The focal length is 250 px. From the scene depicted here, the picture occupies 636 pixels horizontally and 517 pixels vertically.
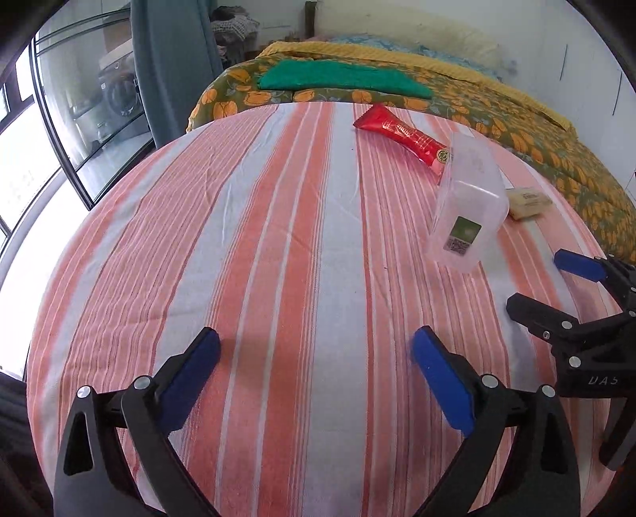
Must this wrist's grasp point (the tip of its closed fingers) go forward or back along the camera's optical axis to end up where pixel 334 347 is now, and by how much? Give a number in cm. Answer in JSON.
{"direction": "back", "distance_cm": 1.9}

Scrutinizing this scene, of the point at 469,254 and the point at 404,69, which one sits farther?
the point at 404,69

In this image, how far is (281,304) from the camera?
124mm

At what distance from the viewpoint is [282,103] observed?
33.8 cm

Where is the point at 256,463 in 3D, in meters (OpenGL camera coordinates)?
(-0.026, -0.086, -0.077)

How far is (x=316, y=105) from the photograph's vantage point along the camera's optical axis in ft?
0.969

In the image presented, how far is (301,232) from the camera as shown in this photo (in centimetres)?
15.3

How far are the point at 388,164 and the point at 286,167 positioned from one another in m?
0.094

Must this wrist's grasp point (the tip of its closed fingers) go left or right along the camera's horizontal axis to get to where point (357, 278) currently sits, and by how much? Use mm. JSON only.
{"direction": "right", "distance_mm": 23}

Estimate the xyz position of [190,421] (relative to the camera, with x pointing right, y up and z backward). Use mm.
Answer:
(-59, -73, -86)

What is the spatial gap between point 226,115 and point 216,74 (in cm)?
153.0

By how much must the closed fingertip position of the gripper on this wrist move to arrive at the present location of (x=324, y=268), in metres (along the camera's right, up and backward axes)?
(0.005, 0.033, -0.007)

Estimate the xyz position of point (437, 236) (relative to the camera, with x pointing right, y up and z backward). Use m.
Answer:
(0.067, 0.017, -0.124)

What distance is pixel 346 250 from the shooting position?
14.5 cm

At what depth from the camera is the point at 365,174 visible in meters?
0.193

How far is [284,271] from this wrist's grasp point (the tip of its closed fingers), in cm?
3.7

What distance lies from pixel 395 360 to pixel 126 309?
0.160 meters

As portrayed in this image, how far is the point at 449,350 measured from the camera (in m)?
0.108

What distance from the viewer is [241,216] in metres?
0.162

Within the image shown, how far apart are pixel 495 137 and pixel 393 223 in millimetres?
388

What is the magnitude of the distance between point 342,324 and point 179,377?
7.8cm

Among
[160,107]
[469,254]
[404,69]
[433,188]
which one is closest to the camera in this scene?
[469,254]

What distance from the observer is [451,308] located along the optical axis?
4.79 inches

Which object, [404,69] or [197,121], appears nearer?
[197,121]

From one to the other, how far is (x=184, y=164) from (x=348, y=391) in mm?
249

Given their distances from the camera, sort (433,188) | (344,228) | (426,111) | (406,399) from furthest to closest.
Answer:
(426,111) → (433,188) → (344,228) → (406,399)
